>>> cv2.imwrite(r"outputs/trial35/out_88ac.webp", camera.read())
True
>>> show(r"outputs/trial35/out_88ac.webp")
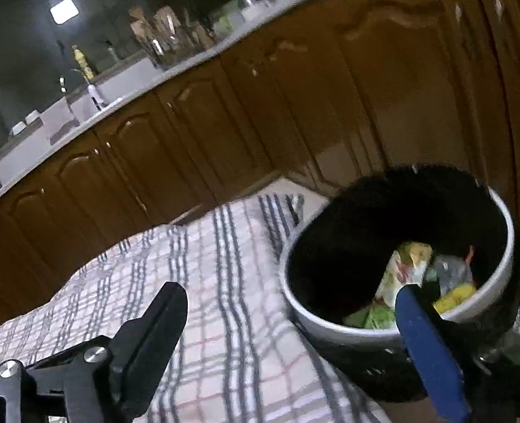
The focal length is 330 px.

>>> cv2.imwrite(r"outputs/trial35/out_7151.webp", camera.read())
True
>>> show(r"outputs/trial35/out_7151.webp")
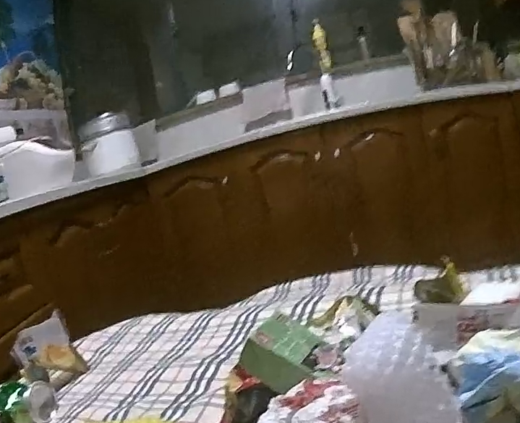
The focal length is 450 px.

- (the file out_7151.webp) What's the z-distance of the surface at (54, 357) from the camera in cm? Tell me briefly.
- Somewhere near 54.6 centimeters.
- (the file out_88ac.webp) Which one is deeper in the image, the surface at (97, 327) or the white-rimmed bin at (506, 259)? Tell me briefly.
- I'd go with the surface at (97, 327).
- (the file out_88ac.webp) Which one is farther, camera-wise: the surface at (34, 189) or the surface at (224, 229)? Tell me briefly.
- It would be the surface at (34, 189).
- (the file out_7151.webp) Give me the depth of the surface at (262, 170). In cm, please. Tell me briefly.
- 163.9 centimeters from the camera.
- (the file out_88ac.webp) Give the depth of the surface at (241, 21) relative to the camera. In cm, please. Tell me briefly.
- I'd estimate 155.5 centimeters.
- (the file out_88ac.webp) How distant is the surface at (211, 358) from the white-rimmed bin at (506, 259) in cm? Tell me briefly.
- Around 25.3 centimeters.
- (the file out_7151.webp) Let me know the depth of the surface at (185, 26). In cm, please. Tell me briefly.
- I'd say 234.0 centimeters.
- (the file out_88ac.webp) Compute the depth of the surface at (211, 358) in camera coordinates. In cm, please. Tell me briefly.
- I'd estimate 27.9 centimeters.
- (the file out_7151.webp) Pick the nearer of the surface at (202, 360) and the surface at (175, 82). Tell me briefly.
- Closer: the surface at (202, 360)
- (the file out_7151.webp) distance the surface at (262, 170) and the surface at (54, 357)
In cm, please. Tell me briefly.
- Estimated: 117.9 centimeters.
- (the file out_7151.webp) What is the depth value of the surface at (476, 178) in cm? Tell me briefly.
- 148.1 centimeters.
